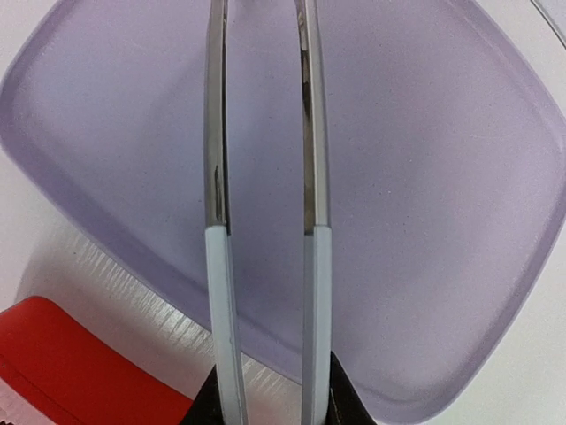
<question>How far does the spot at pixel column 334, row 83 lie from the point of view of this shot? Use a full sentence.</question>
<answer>From where the picture was taken, the spot at pixel column 334, row 83 is about 5.0 in away.</answer>
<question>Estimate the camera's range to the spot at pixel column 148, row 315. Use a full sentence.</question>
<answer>Relative to the camera, the spot at pixel column 148, row 315 sits at a depth of 5.1 in.</answer>
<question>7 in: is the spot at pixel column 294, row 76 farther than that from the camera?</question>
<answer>no</answer>
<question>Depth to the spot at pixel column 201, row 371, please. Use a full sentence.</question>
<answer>The spot at pixel column 201, row 371 appears at a camera distance of 5.3 in.</answer>
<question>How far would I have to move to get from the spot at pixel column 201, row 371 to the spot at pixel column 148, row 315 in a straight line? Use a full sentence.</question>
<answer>The spot at pixel column 148, row 315 lies at a distance from the spot at pixel column 201, row 371 of about 1.5 in.</answer>
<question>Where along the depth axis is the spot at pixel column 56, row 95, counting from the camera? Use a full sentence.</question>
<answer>In camera coordinates, the spot at pixel column 56, row 95 has a depth of 4.5 in.</answer>
